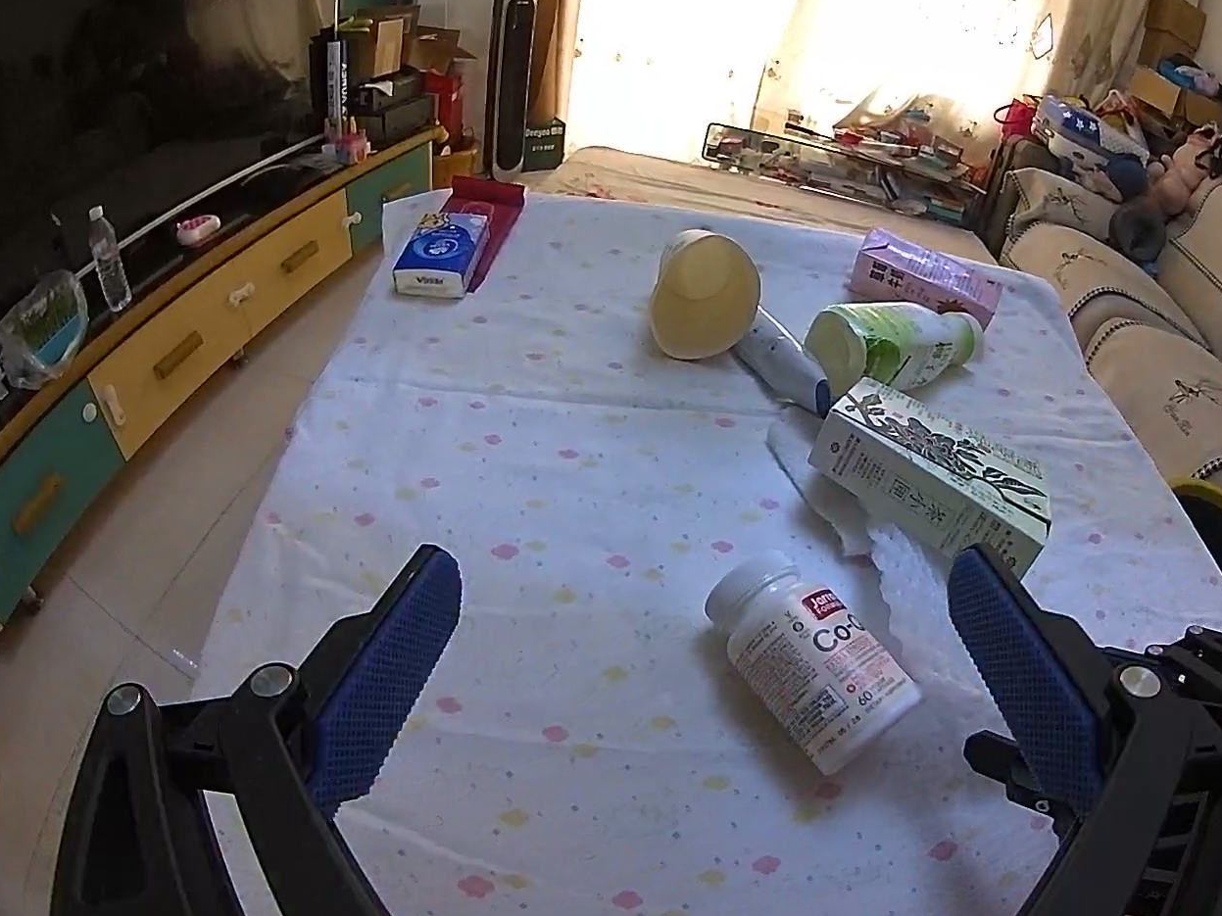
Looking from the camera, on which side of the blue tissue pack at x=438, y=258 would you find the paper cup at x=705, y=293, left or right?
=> right
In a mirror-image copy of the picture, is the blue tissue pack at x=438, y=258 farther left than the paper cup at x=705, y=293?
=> no
